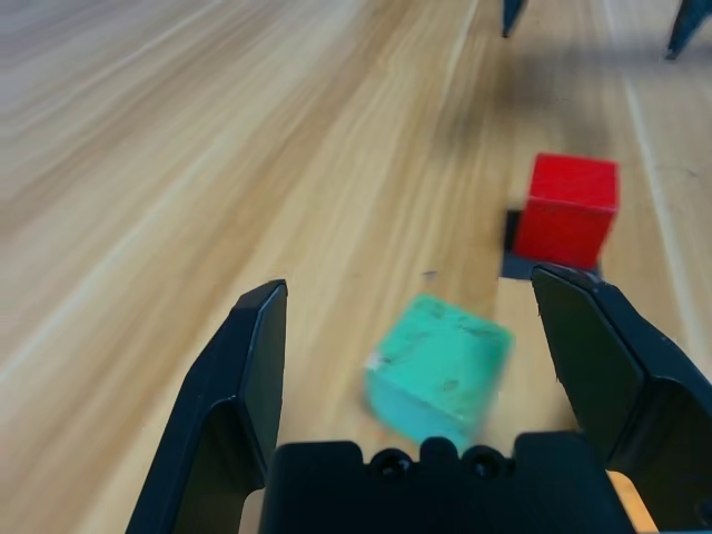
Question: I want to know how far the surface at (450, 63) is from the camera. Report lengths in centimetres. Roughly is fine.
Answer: 41 centimetres

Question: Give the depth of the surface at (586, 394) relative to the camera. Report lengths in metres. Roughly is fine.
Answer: 0.09 metres

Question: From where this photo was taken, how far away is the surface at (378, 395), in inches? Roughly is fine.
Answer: 6 inches

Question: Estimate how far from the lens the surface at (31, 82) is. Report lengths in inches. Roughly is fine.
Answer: 18 inches

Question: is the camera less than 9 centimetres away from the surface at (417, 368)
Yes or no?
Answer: no

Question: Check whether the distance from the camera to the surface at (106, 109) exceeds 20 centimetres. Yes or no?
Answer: yes

